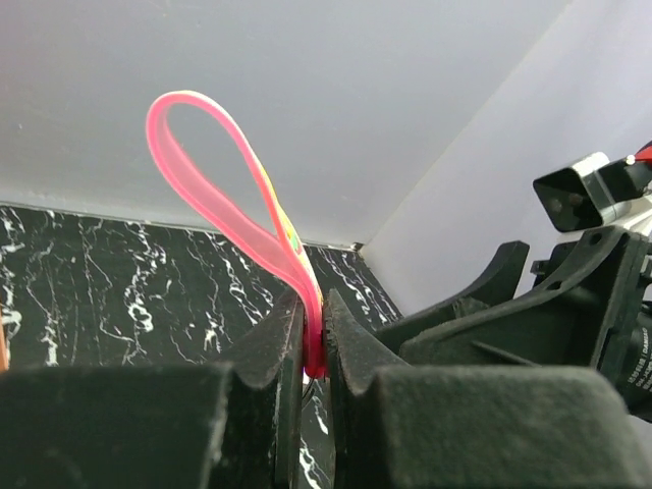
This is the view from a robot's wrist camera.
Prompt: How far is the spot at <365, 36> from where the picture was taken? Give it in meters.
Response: 0.605m

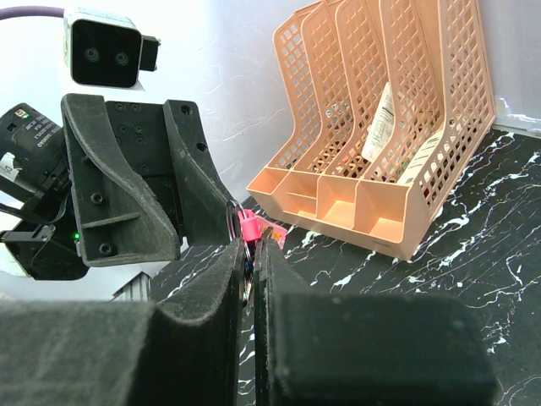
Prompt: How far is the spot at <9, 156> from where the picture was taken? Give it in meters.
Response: 0.234m

